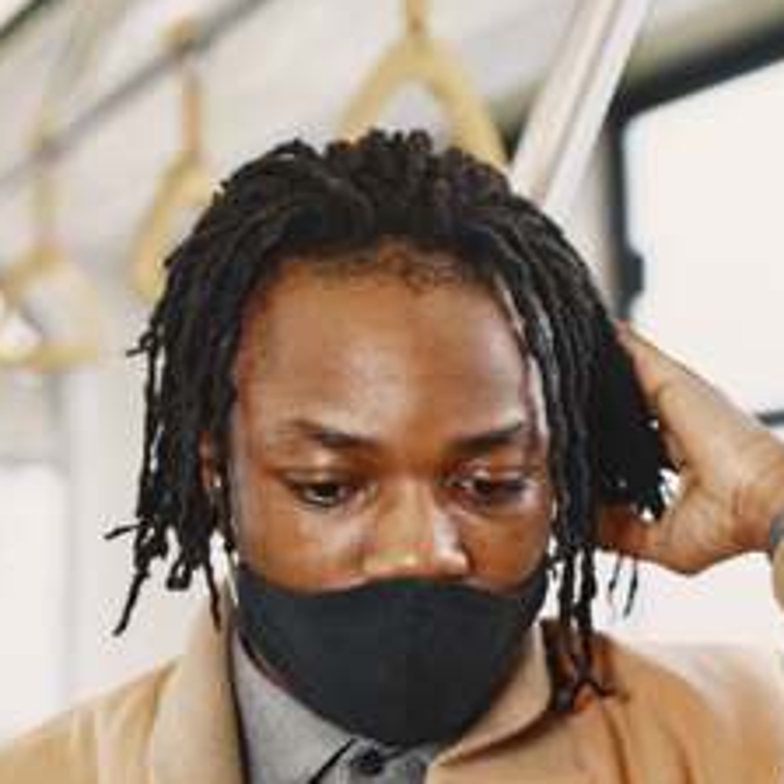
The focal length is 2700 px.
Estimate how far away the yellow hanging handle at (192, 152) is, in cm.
311.3
